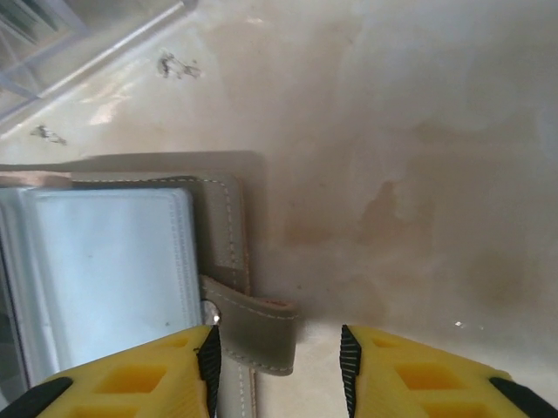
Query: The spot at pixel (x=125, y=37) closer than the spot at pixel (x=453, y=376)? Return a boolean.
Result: false
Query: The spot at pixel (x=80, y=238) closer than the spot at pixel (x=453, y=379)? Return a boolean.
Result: false
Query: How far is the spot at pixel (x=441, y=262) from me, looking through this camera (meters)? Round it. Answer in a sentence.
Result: The spot at pixel (x=441, y=262) sits 0.10 metres from the camera.
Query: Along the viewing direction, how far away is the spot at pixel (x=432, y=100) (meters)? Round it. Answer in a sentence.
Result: In this image, the depth of the spot at pixel (x=432, y=100) is roughly 0.09 metres.
